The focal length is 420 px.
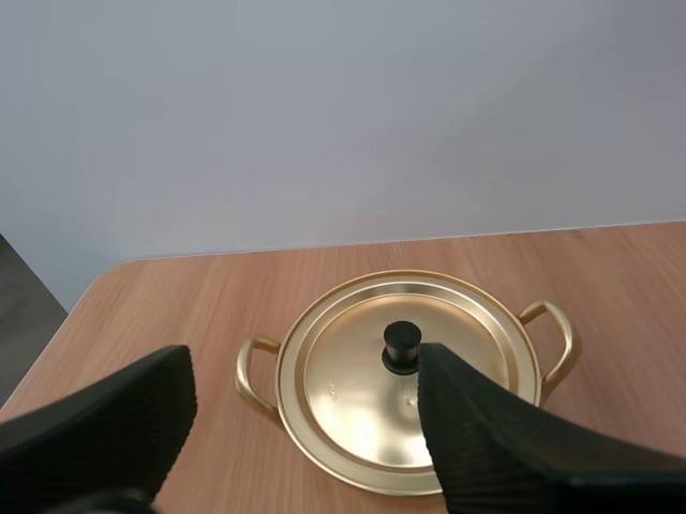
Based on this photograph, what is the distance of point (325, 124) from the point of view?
384 millimetres

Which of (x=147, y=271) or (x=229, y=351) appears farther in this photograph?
(x=147, y=271)

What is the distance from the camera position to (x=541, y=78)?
0.349 metres

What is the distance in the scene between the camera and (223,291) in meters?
0.449

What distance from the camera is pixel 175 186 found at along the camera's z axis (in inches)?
17.31

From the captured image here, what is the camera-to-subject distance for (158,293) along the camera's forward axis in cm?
46.0

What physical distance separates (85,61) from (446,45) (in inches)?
12.05

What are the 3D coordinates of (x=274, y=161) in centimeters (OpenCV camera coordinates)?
(-7.5, -9.4, 41.3)

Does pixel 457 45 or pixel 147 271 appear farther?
pixel 147 271

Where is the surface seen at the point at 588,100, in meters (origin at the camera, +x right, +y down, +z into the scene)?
(0.208, -0.136, 0.360)

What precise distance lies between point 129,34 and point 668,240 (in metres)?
0.541

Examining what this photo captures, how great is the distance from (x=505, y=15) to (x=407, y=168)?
0.151m

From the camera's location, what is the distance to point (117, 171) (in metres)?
0.430

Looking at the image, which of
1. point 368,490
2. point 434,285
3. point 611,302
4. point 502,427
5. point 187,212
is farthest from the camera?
point 187,212

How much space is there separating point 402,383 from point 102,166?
377 mm

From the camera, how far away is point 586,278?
1.302ft

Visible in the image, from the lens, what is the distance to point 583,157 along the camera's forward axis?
0.398 m

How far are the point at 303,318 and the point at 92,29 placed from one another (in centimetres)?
29.2

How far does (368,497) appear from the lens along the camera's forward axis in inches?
10.78

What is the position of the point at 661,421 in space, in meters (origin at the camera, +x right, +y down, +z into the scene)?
(0.217, 0.116, 0.288)

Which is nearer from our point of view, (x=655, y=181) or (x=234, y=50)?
(x=234, y=50)

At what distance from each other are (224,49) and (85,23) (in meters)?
0.112

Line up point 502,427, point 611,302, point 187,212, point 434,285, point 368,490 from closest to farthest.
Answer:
point 502,427 < point 368,490 < point 434,285 < point 611,302 < point 187,212
